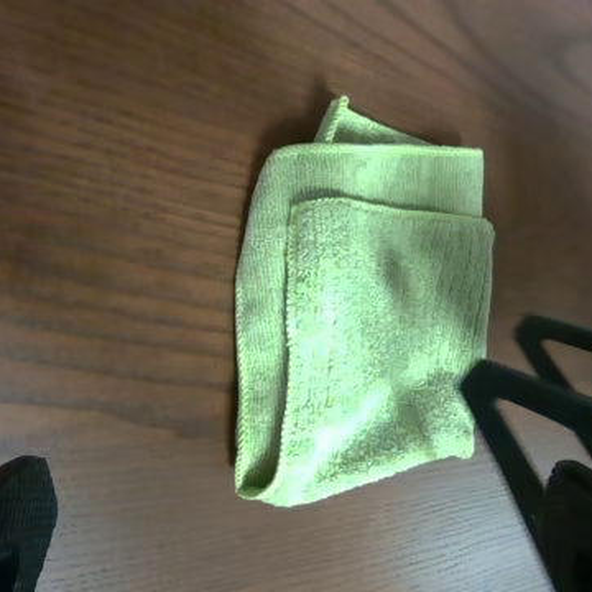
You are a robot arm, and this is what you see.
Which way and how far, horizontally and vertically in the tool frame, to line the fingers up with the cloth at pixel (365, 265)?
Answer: The in-plane displacement from the gripper axis to the cloth at pixel (365, 265) amounts to 3.6 cm to the right and 3.0 cm down.
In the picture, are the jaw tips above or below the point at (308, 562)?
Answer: In the picture, the jaw tips are above the point at (308, 562).
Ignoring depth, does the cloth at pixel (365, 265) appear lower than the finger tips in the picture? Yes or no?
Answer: No.
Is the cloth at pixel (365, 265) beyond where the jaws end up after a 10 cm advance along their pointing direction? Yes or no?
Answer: yes
